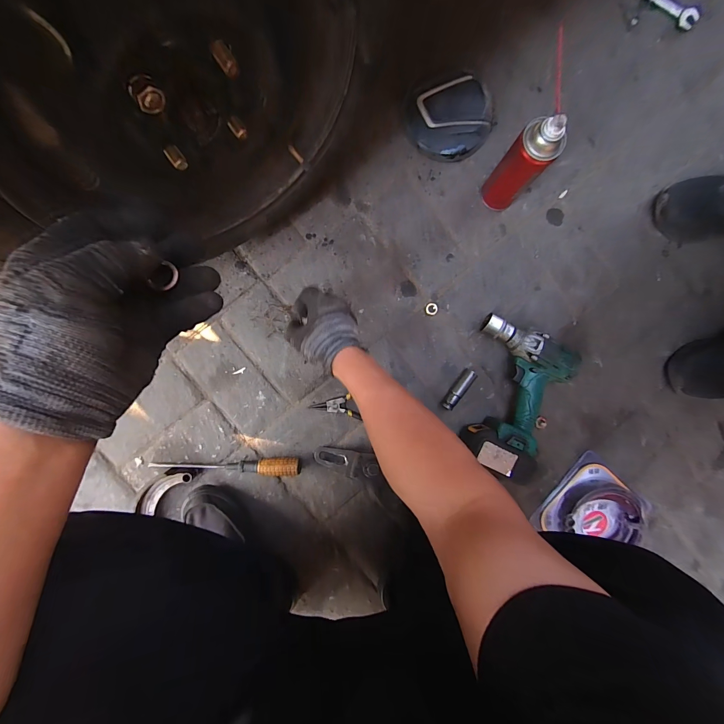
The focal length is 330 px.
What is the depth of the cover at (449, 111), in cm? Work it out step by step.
Edges: (453, 73), (453, 162)
Real span across the line of sight ~ 14.8 cm
Span in pixels = 162 - 73 = 89 px
Distance = focal length * real span / span in pixels = 330 * 14.8 / 89 = 54.9 cm
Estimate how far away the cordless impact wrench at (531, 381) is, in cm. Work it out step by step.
Edges: (544, 333), (487, 469)
Real span across the line of sight ~ 24.9 cm
Span in pixels = sqrt((544 - 487)**2 + (469 - 333)**2) = 147 px
Distance = focal length * real span / span in pixels = 330 * 24.9 / 147 = 55.9 cm
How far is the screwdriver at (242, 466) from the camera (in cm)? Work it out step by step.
Edges: (148, 466), (301, 466)
Real span across the line of sight ~ 25.9 cm
Span in pixels = 301 - 148 = 153 px
Distance = focal length * real span / span in pixels = 330 * 25.9 / 153 = 55.9 cm
